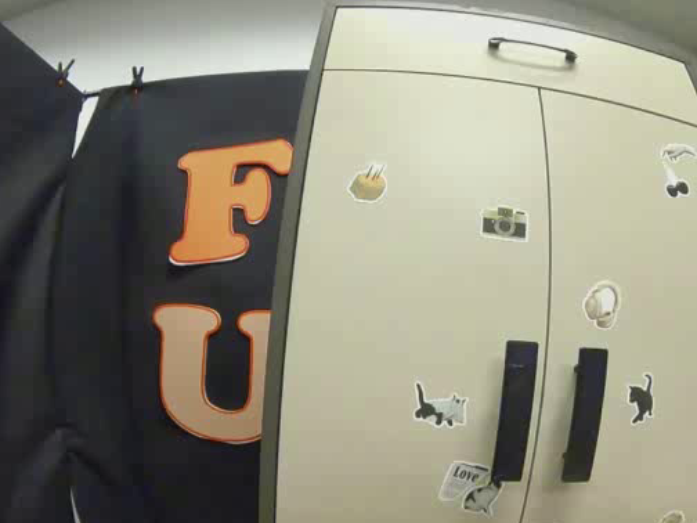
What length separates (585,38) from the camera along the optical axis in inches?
19.43

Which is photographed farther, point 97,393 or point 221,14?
point 221,14

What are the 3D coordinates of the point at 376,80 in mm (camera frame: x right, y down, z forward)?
(32, -249, 494)

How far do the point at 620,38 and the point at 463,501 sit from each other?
73.5cm

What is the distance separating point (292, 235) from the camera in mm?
455

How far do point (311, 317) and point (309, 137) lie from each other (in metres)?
0.227

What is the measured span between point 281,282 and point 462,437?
0.254 m

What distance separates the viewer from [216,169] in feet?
3.254

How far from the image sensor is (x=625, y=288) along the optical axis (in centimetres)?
40.6

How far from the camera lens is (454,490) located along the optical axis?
379mm

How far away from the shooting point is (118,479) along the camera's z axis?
0.831m

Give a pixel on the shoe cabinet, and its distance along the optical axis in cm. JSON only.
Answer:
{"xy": [504, 347], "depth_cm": 40.6}

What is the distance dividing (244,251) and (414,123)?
0.579 meters

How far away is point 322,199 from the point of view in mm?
460

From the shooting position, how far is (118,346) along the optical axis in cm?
91.6

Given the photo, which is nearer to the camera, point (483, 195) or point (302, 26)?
point (483, 195)

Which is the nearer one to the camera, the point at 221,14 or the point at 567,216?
the point at 567,216

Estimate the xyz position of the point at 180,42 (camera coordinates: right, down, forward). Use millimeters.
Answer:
(-500, -772, 1124)
